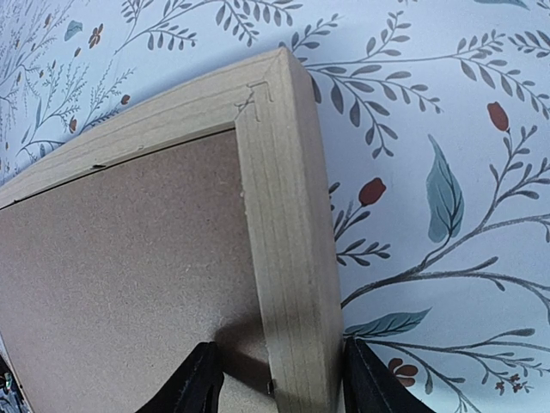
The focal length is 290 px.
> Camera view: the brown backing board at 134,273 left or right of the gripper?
left
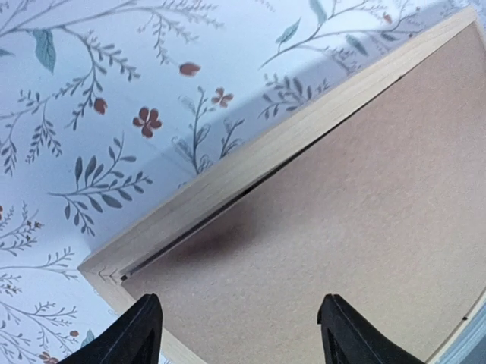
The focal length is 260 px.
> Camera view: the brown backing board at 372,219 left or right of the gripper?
right
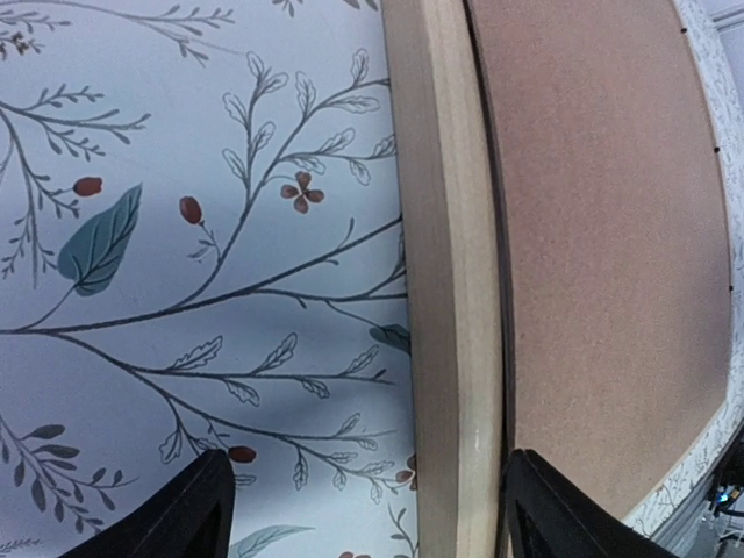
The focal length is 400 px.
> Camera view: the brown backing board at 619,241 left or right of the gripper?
right
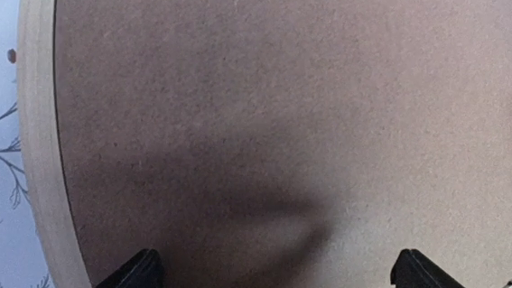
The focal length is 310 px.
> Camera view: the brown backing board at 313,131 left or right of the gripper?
right
